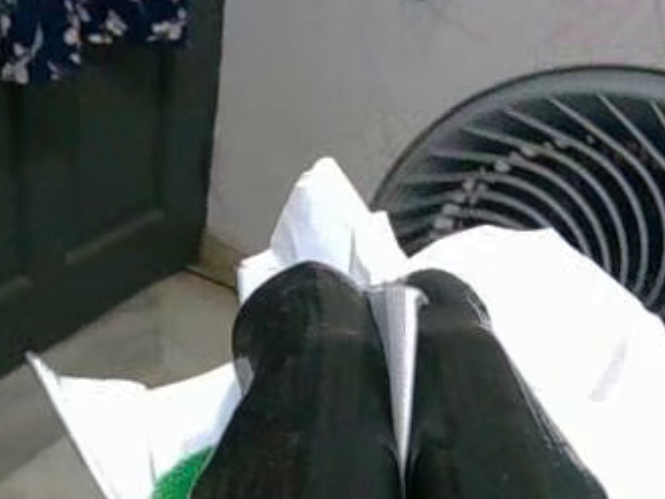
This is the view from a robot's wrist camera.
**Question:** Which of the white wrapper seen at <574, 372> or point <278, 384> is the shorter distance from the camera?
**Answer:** That's point <278, 384>.

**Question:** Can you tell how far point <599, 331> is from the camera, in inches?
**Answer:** Roughly 4.8 in.

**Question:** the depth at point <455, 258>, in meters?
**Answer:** Looks like 0.126 m.

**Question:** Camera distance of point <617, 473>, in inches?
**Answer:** I'd estimate 4.3 in.

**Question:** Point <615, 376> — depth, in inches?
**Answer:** 4.7 in.

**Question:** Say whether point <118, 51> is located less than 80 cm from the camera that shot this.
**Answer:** No.

